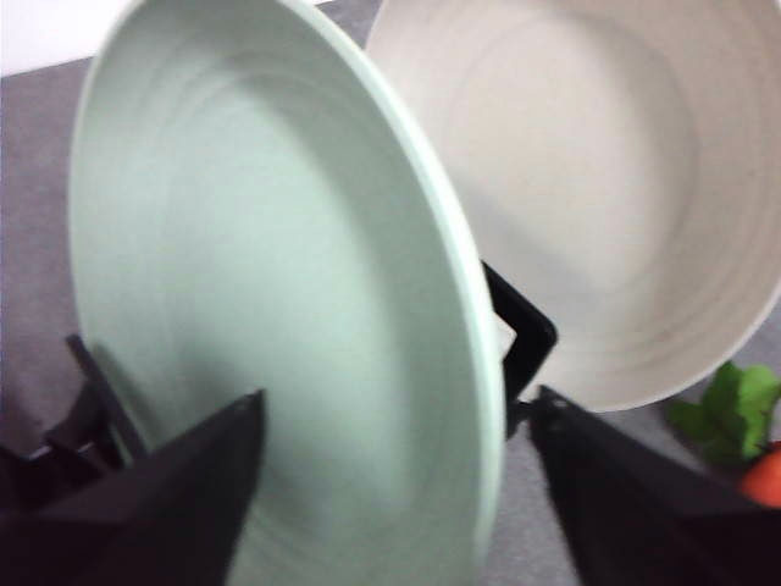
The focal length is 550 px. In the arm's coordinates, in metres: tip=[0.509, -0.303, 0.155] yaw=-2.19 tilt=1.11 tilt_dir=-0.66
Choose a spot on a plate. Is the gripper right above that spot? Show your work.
Plate: at (270, 232)
Going straight down, the gripper lands at: (390, 463)
Error right in the image ≈ -0.041 m
Error up in the image ≈ 0.066 m
Image right, in the arm's axes = (cos(yaw), sin(yaw)) = (cos(-2.19), sin(-2.19)) = (-0.580, -0.814)
Image up, in the arm's axes = (-sin(yaw), cos(yaw)) = (0.814, -0.580)
Move = error right × image right + error up × image up = -0.041 × (-0.580, -0.814) + 0.066 × (0.814, -0.580) = (0.078, -0.005) m
Goal = tip + move = (0.509, -0.303) + (0.078, -0.005) = (0.587, -0.308) m
Distance to move = √(0.078² + (-0.005)²) = 0.078 m
Lined up (within 0.02 m)? 0.078 ≥ 0.02, so no
